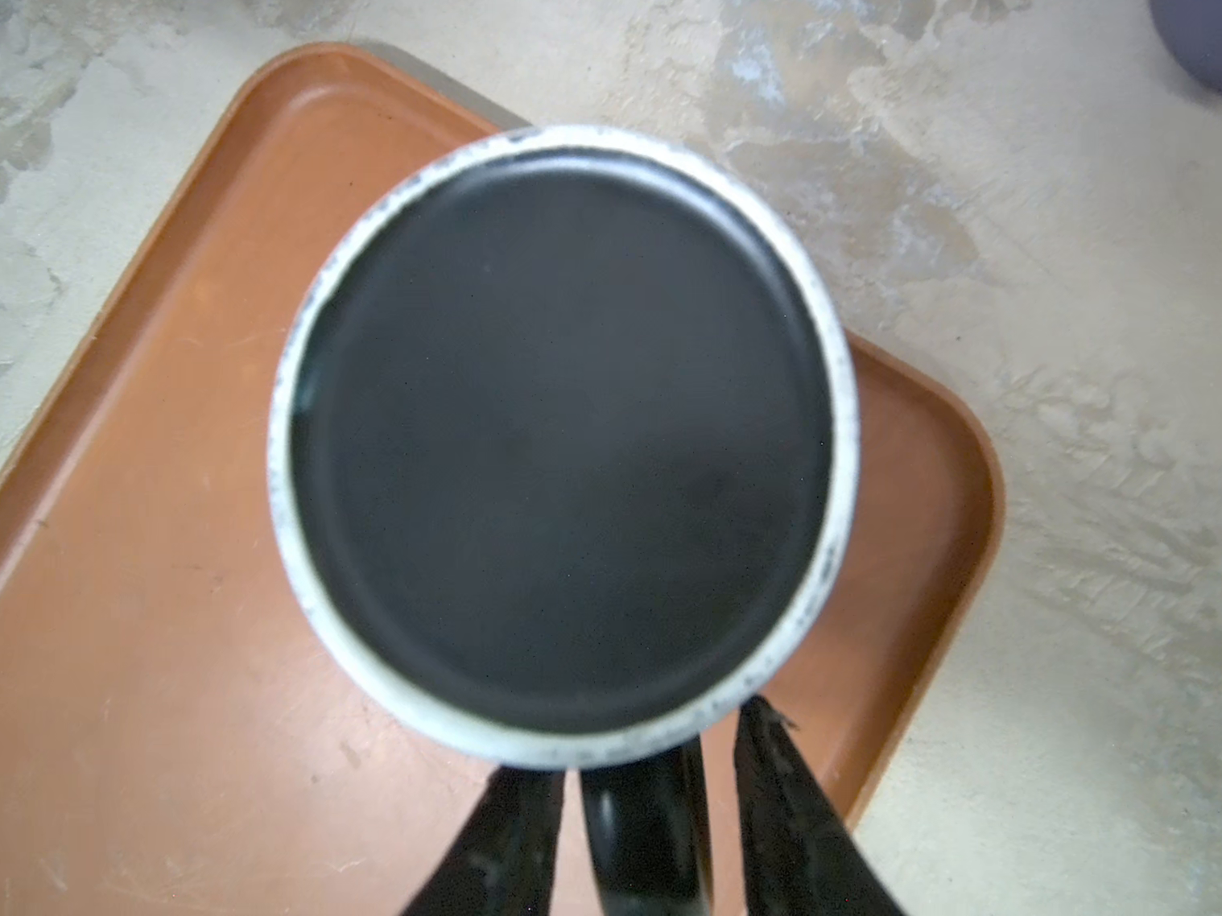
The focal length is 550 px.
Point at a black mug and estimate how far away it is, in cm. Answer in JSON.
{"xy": [567, 350], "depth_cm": 7.7}
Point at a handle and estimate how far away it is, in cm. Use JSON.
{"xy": [647, 806], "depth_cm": 7.2}
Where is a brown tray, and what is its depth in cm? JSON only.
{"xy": [142, 753], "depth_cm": 17.2}
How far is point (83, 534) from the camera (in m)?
0.18
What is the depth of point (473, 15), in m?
0.19
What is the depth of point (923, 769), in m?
0.15
